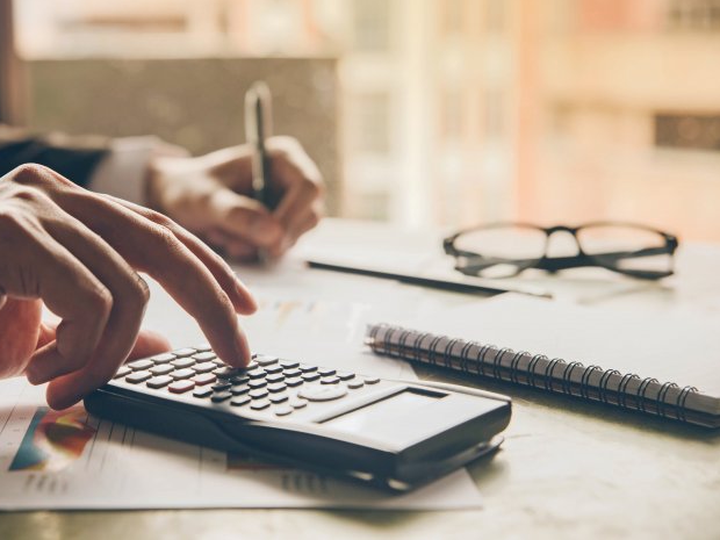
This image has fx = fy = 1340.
Input: Tell me how far into the scene the eyeglasses near (555, 257) sits, measured from the camera.
A) 1642 mm B) 350 mm C) 3557 mm D) 758 mm
Output: D) 758 mm
Input: Check whether the distance from the camera to the notebook spiral binding near (533, 369) exceeds 320 mm.
A) No B) Yes
Output: B) Yes
Input: ok so the eyeglass lens near (626, 247) and the calculator keypad near (243, 382), which one is further away from the camera in this shot
A) the eyeglass lens B) the calculator keypad
Output: A) the eyeglass lens
Input: Find the distance between the eyeglasses near (555, 257) and the point at (715, 426).
A) 267 mm B) 389 mm
Output: A) 267 mm
Input: I'd like the distance from the camera to the calculator near (308, 415).
A) 471 mm B) 863 mm
Output: A) 471 mm
